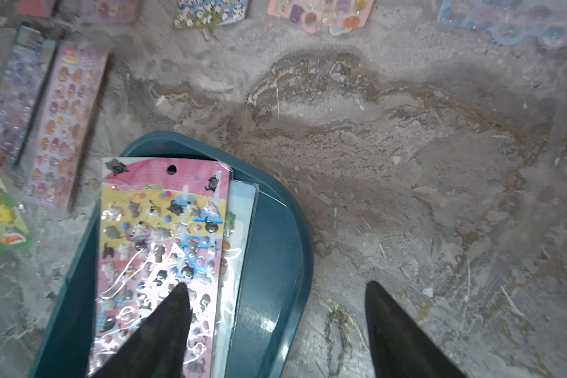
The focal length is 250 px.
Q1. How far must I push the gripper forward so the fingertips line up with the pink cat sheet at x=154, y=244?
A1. 9.0 cm

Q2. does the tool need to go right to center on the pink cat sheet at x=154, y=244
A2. no

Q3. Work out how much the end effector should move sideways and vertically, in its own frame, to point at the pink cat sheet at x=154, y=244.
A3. left 10.5 cm, down 6.6 cm

